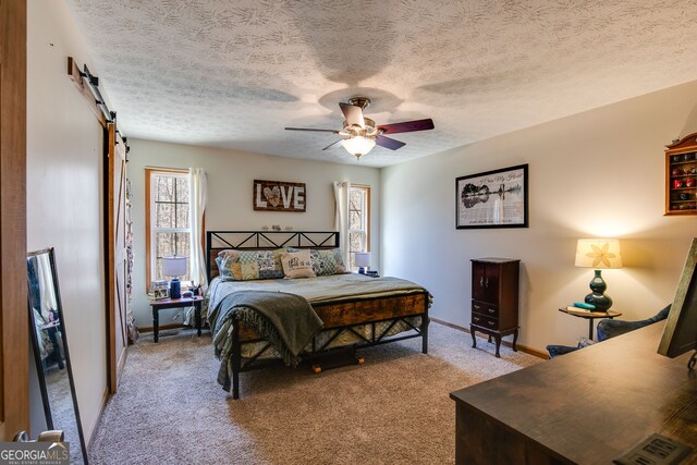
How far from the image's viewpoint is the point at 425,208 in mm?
5348

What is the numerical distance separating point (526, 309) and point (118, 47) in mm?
4430

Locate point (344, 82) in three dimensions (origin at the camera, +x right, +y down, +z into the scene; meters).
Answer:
(-0.03, -1.17, 2.67)

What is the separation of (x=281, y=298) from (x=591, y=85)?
10.3ft

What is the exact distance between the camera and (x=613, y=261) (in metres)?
2.92

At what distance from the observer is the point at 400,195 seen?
19.3 feet

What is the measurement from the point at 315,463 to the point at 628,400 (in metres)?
1.68

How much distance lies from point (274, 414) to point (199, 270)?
273cm

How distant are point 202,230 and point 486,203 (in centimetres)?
384

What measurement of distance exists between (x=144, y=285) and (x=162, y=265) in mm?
563

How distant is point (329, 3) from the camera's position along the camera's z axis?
1.78m

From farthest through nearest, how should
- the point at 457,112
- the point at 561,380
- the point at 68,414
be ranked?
1. the point at 457,112
2. the point at 68,414
3. the point at 561,380

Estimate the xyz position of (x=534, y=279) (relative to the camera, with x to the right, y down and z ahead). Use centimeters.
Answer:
(209, 53, 385)

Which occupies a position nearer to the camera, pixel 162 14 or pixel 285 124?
pixel 162 14

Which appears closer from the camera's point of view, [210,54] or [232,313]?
[210,54]

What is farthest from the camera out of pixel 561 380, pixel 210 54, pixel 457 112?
pixel 457 112

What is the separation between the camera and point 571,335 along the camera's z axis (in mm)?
3512

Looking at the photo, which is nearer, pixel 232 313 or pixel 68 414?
pixel 68 414

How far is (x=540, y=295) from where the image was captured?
3.79 m

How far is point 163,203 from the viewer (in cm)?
475

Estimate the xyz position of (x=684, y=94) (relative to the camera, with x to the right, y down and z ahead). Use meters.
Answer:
(2.69, -1.11, 2.73)

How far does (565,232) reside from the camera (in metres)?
3.57

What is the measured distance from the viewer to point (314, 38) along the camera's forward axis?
6.88 ft
